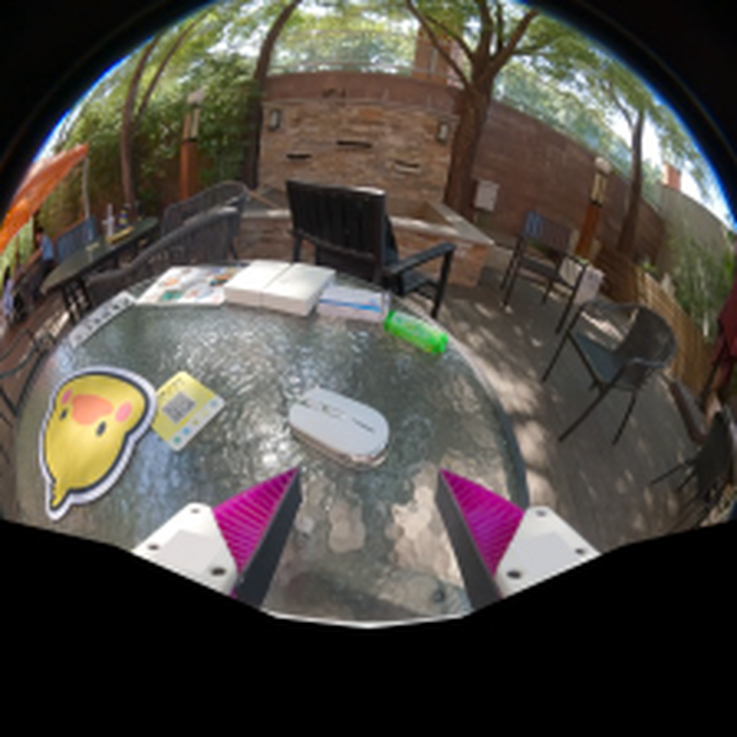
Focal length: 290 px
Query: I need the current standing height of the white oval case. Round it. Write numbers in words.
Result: Two centimetres
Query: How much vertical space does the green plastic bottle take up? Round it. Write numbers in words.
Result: Two centimetres
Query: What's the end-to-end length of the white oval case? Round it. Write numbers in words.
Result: Nine centimetres
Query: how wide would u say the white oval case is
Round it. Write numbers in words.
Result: Six centimetres
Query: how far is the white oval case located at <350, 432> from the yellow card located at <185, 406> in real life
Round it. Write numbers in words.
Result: Eighteen centimetres
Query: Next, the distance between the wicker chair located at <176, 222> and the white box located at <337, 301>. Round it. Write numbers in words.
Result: Two hundred four centimetres
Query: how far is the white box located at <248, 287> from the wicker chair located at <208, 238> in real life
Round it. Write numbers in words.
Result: Fifty-one centimetres
